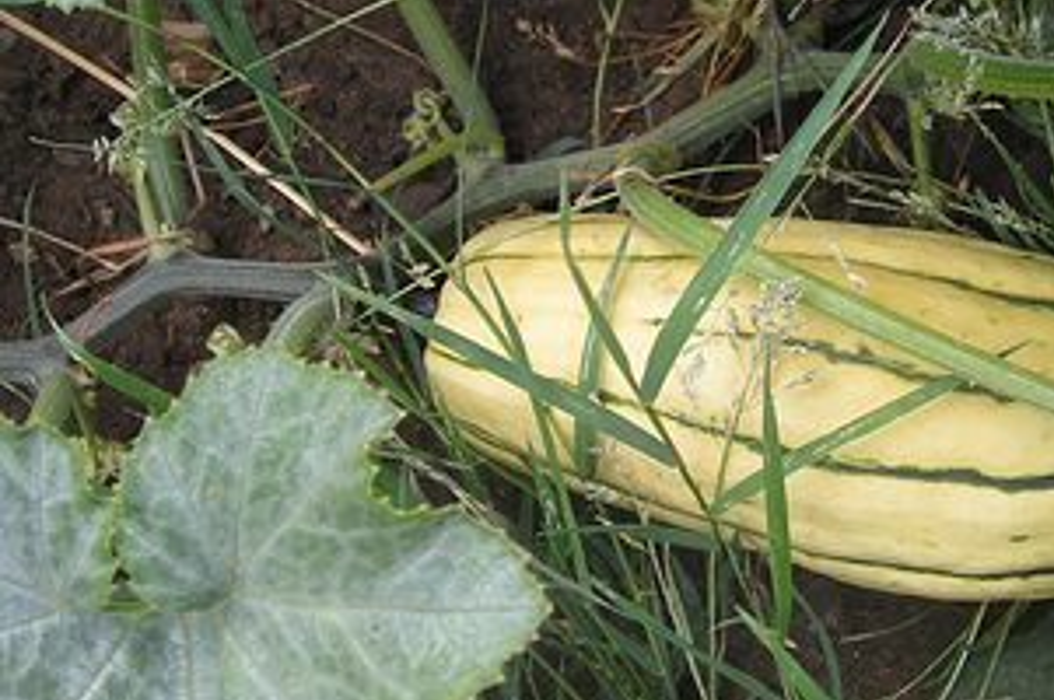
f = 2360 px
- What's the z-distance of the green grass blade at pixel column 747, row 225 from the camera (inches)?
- 23in, roughly.
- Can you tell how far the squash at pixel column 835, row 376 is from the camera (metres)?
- Close to 0.59m.
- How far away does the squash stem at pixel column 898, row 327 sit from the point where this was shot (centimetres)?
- Maybe 57cm.
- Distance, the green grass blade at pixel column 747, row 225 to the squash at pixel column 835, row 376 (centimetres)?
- Roughly 5cm.
